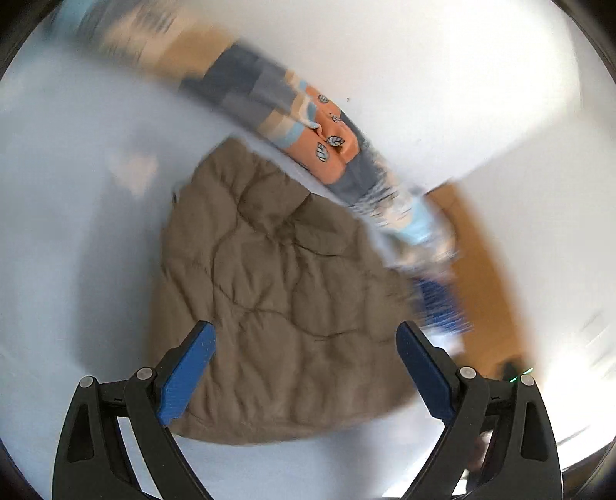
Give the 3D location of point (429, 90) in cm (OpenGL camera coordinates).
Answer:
(57.2, 77.7, -79.3)

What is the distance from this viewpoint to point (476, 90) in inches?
28.84

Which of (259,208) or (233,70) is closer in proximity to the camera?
(259,208)

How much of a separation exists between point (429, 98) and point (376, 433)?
1271mm

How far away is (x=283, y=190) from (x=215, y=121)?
308mm

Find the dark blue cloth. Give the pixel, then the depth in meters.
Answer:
[443,304], 0.880 meters

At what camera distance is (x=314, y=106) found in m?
0.57

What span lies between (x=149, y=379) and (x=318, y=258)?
0.830 ft

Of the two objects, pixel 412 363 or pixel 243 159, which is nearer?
pixel 412 363

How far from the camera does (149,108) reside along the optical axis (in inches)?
11.55

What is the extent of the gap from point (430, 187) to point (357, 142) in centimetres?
96.1

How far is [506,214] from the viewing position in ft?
3.13

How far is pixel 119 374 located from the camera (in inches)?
5.88

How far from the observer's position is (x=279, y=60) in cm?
69.0

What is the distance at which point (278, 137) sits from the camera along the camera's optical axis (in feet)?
1.76

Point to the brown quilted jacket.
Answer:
[281, 300]

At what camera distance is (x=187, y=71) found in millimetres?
345

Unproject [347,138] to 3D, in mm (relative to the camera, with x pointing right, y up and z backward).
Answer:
(117, 345, -618)

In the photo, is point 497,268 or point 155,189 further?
point 497,268

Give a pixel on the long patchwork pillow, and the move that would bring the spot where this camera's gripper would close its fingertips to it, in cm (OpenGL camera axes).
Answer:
(293, 111), offset (-3.4, 40.1, -38.5)
